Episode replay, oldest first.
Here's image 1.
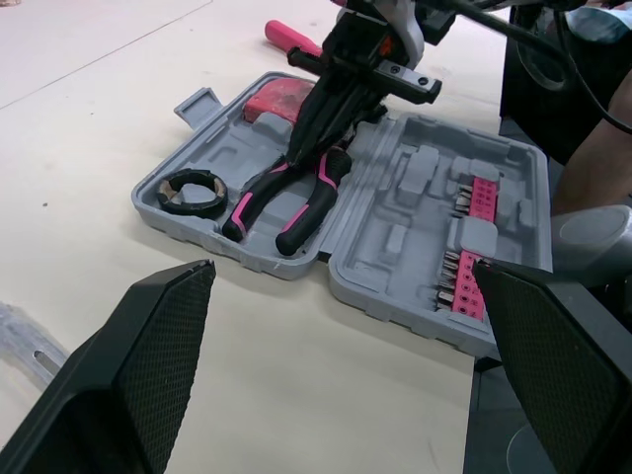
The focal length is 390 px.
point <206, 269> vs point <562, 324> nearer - Point <562, 324>
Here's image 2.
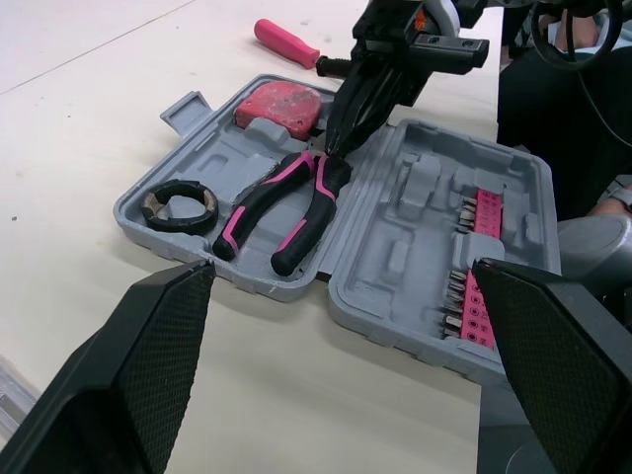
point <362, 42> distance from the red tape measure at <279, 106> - 93 mm
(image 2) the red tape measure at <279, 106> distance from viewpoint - 309 mm
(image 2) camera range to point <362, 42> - 236 mm
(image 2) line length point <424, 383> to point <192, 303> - 140 mm
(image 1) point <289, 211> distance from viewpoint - 254 mm
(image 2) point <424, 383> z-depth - 186 mm
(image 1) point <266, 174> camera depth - 261 mm
